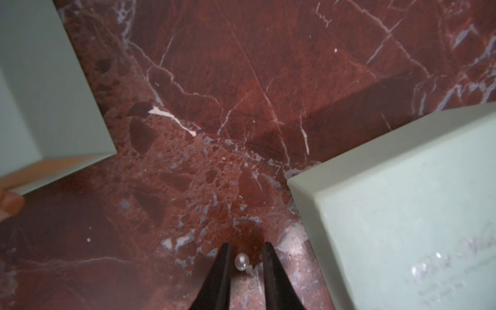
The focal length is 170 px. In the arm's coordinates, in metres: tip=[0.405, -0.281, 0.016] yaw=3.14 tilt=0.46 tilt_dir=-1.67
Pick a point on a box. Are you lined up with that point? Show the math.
Box: pixel (396, 204)
Where the gripper would land: (246, 249)
Gap right in the image ≈ 0.053 m
Gap up in the image ≈ 0.032 m
Image right, in the arm's axes = (cos(yaw), sin(yaw)) = (cos(3.14), sin(3.14)) = (-1.000, 0.002)
Image up, in the arm's axes = (-sin(yaw), cos(yaw)) = (-0.002, -1.000)
Move = gap right × image right + gap up × image up = 0.053 × (-1.000, 0.002) + 0.032 × (-0.002, -1.000) = (-0.053, -0.032) m
New position = tip + move = (0.405, -0.281) + (-0.053, -0.032) = (0.352, -0.313) m
Length of the move = √((-0.053)² + (-0.032)²) = 0.062 m
Lined up (within 0.02 m)? 0.062 ≥ 0.02, so no
